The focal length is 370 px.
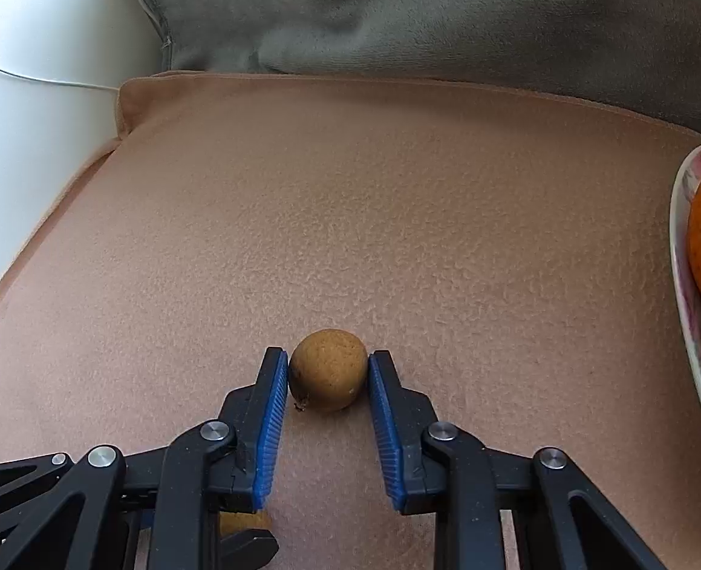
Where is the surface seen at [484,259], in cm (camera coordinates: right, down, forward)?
(5.3, -1.0, 14.1)

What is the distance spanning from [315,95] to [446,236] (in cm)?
15.2

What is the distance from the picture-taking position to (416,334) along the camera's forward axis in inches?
5.25

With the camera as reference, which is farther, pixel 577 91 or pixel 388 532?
pixel 577 91

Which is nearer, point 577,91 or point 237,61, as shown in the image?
point 577,91

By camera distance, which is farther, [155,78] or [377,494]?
[155,78]

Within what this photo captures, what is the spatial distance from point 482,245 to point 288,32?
0.677 ft

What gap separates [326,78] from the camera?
229mm

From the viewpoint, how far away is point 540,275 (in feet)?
0.429

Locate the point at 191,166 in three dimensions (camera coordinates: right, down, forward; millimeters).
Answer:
(-111, -83, 235)

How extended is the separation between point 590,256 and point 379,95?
159mm

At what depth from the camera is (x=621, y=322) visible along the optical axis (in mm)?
111

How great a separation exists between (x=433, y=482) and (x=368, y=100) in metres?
0.215

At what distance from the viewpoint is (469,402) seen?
11.6 centimetres

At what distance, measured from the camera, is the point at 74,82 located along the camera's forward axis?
238mm

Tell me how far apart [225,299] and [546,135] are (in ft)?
0.589

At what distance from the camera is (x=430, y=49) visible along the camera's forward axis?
0.167 m

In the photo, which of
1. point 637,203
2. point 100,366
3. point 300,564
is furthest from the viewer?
point 100,366

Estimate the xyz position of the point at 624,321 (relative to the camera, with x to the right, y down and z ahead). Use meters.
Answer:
(0.102, 0.015, 0.111)

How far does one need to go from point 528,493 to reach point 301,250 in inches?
5.30

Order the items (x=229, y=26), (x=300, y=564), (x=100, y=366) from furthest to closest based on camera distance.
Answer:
1. (x=229, y=26)
2. (x=100, y=366)
3. (x=300, y=564)

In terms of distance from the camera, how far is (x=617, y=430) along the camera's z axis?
0.308ft

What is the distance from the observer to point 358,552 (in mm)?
97
